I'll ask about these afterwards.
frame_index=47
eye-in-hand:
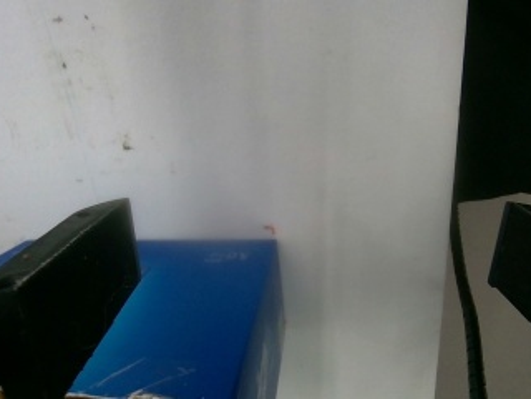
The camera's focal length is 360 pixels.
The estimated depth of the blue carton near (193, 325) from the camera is 21.8 centimeters.
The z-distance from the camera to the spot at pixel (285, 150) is 28.2 centimeters.
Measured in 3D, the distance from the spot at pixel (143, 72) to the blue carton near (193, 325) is 18.9 centimeters.
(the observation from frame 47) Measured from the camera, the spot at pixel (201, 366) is 18.7 centimeters away.
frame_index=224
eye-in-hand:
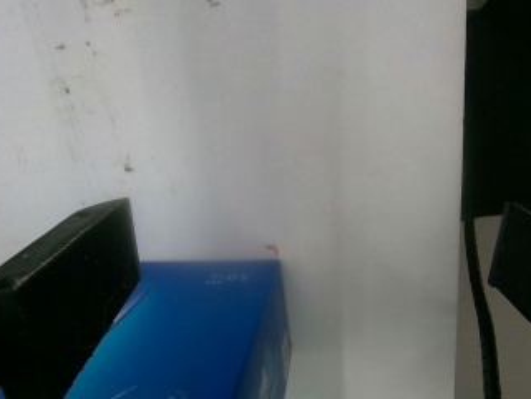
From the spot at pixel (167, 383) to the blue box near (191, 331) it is 4.0 centimeters.
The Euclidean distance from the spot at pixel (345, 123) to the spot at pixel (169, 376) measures 19.6 centimeters.
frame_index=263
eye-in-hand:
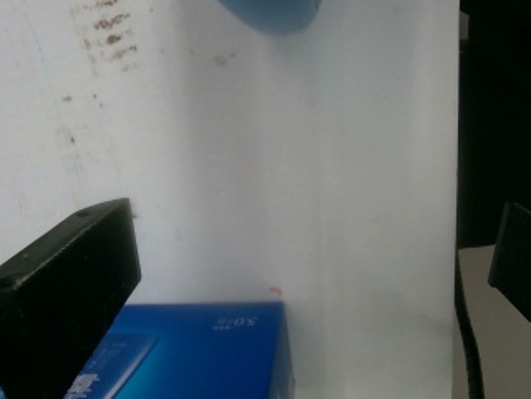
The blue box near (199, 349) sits 26.3 centimeters from the camera.
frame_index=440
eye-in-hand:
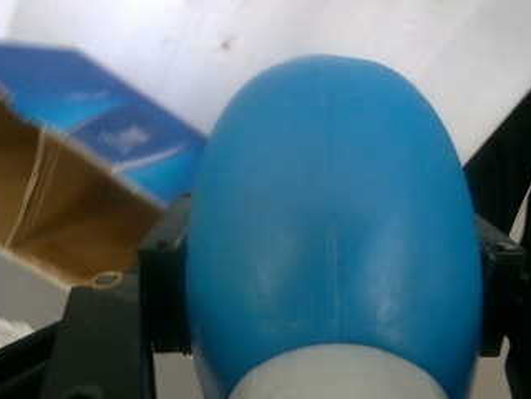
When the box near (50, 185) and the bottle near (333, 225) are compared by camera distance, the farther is the box.
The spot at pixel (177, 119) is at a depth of 36.7 centimeters.
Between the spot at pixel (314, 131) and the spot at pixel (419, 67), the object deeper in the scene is the spot at pixel (419, 67).
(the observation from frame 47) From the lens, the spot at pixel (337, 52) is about 25.1 centimeters away.
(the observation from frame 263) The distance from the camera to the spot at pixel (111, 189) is 30.2 centimeters.
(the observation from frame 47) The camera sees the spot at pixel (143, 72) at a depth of 27.7 centimeters.
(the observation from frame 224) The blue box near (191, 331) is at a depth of 22.7 centimeters.
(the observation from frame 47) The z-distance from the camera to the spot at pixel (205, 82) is 27.3 centimeters.
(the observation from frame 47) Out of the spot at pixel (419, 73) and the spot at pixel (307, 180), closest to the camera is the spot at pixel (419, 73).
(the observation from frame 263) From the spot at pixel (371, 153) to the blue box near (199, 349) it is 19.0 centimeters.
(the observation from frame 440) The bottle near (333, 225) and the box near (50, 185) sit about 27.7 centimeters from each other.
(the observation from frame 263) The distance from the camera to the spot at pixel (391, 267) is 28.9 centimeters.
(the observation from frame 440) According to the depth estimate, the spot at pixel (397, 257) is 6.4 centimeters from the camera.
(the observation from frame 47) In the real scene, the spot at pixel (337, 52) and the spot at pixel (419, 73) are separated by 5.9 centimeters, point to point.
